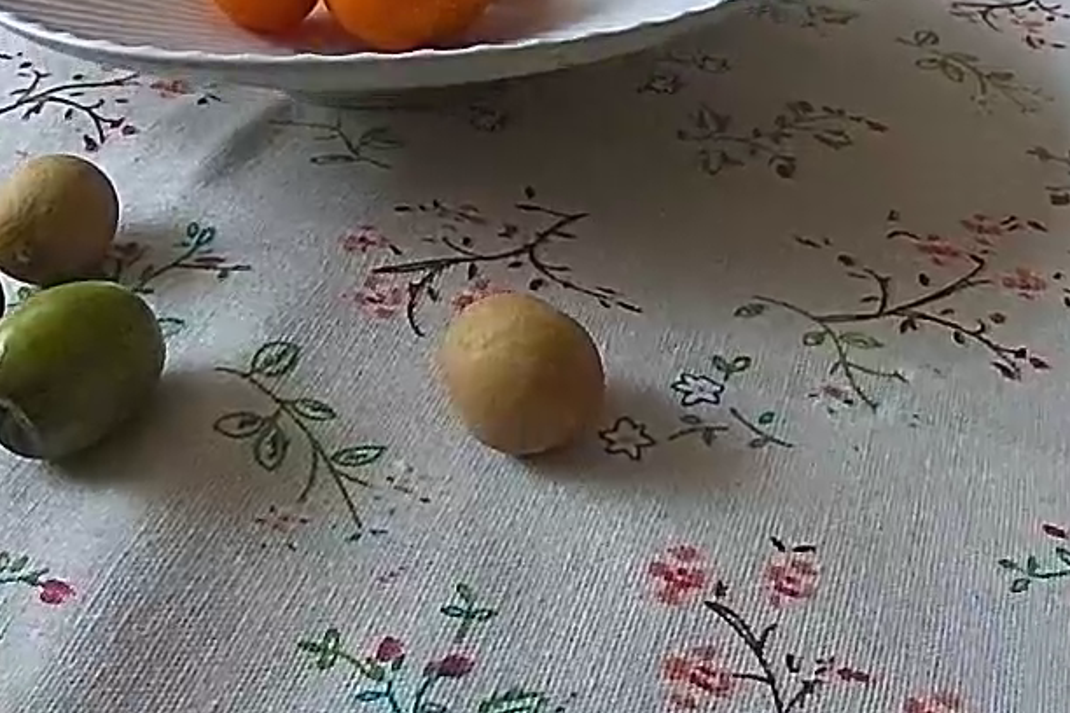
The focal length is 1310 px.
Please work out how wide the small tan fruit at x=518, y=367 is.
0.024 m.
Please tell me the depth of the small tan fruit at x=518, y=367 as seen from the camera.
0.201 m.
